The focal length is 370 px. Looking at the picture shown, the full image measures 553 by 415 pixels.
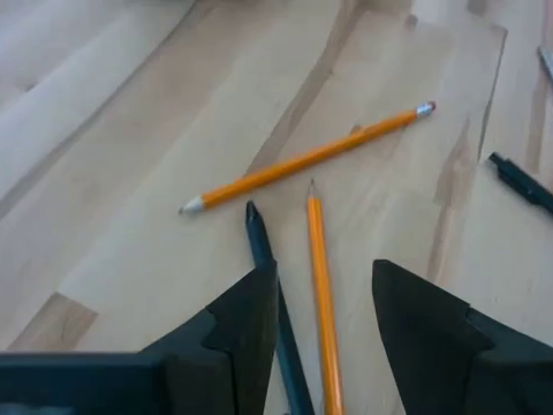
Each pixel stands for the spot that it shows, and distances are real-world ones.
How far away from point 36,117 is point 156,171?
74mm

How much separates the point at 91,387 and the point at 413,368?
0.07 metres

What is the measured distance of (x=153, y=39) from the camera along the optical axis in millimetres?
254

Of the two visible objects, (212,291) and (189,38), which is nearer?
(212,291)

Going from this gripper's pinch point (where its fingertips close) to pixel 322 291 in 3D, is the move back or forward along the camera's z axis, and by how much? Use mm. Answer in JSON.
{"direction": "forward", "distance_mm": 76}

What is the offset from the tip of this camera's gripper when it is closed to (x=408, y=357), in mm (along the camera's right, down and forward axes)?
(14, 12, -29)

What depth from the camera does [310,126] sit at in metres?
0.24

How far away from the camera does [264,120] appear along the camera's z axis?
236 millimetres

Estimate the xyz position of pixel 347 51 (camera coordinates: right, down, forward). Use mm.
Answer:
(54, -118, 280)

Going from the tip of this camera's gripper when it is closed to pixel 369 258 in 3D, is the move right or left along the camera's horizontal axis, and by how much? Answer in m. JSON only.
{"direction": "right", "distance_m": 0.036}

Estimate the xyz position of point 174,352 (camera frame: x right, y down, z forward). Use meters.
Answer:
(-0.016, 0.022, 0.058)

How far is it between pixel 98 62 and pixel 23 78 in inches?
1.65

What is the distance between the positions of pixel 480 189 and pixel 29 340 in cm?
25.8

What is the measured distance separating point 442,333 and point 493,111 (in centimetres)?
26.6

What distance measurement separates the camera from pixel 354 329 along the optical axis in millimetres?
182

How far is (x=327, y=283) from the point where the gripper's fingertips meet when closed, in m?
0.08

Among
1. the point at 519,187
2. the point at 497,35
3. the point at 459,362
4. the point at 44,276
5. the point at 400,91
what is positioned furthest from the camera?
the point at 497,35

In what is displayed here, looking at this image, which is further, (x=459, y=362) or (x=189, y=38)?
(x=189, y=38)

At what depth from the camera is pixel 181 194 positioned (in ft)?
0.67

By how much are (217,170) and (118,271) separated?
7.5 cm

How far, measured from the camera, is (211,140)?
8.75 inches

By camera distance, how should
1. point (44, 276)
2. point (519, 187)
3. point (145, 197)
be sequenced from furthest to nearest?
point (519, 187) > point (145, 197) > point (44, 276)

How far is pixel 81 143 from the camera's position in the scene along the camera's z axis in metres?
0.21

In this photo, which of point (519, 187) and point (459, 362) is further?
point (519, 187)

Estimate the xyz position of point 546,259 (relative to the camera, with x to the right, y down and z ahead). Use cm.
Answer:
(16.5, 3.2, 21.9)

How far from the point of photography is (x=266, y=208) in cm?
20.7

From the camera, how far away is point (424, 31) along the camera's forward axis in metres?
0.31
